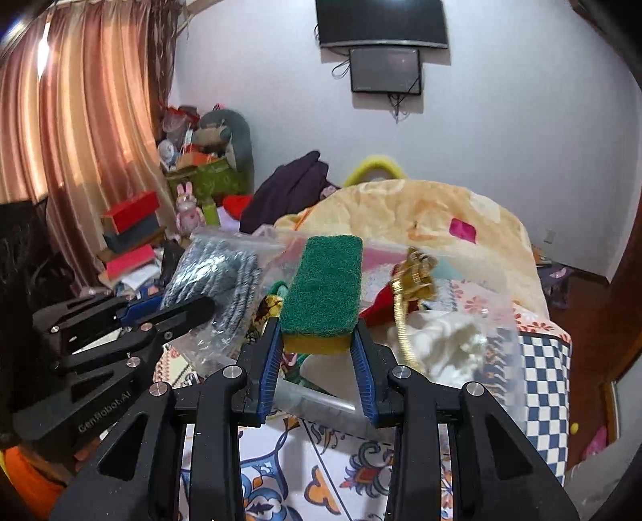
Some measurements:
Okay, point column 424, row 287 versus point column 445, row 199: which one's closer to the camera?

Point column 424, row 287.

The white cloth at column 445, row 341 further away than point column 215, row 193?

No.

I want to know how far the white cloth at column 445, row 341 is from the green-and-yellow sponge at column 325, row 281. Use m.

0.079 metres.

